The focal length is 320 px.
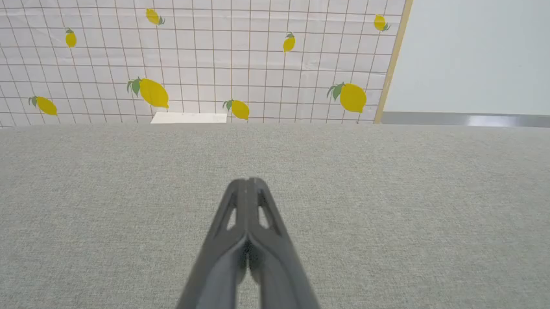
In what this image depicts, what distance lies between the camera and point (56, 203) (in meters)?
0.282

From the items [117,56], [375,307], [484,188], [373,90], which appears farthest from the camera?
[373,90]

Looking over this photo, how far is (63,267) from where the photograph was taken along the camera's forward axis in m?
0.224

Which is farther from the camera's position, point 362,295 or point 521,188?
point 521,188

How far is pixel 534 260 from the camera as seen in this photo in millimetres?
271

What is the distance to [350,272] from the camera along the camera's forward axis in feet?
0.798

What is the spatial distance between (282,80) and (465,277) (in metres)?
0.766

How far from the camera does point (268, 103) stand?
0.977 m

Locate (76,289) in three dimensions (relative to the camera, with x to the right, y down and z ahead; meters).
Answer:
(-0.144, 0.099, 0.210)

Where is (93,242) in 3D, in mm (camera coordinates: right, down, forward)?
(-151, 74, 245)

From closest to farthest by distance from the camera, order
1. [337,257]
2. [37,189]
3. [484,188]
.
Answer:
[337,257] < [37,189] < [484,188]

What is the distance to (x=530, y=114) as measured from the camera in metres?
1.285

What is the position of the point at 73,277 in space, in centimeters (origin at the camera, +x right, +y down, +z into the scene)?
(-15.1, 9.3, 21.8)

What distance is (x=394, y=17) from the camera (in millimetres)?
878

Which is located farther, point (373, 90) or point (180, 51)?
point (373, 90)

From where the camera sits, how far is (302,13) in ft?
2.775

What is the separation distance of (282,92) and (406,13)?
14.89 inches

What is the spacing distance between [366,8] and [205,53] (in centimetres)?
43.7

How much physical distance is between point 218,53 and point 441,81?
787mm

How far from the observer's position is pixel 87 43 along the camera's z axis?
32.54 inches

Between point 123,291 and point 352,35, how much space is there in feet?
2.812

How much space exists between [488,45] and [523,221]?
40.28 inches

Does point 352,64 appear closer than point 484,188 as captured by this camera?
No
